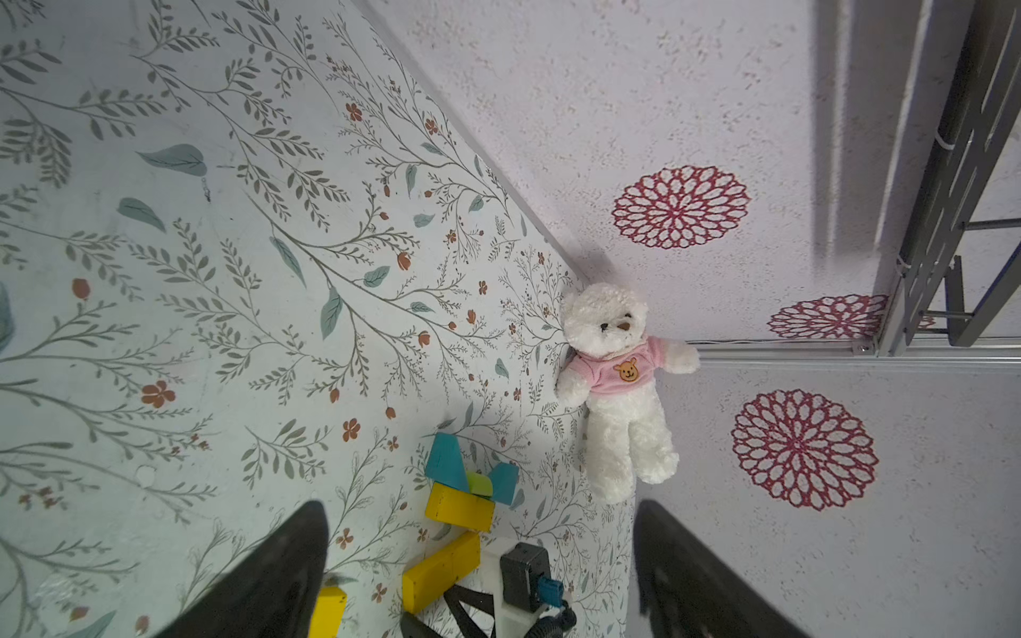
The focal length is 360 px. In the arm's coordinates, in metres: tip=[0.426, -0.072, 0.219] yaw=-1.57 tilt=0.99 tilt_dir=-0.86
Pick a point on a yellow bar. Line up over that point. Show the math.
Yellow bar: pixel (452, 563)
Spot straight below the gripper: (239, 423)
Gap right in the picture ≈ 0.181 m
Gap up in the picture ≈ -0.147 m
Picture right, in the arm's axes = (cos(yaw), sin(yaw)) = (cos(-1.57), sin(-1.57)) = (0.001, -1.000)
Picture up, in the arm's axes = (-sin(yaw), cos(yaw)) = (1.000, 0.001)
Move = gap right × picture right + gap up × picture up = 0.181 × (0.001, -1.000) + (-0.147) × (1.000, 0.001) = (-0.147, -0.181) m
Goal = tip + move = (0.426, -0.072) + (-0.147, -0.181) = (0.279, -0.253) m
Length of the move = √((-0.147)² + (-0.181)²) = 0.233 m
Already lined up (within 0.02 m)? 0.233 ≥ 0.02, so no
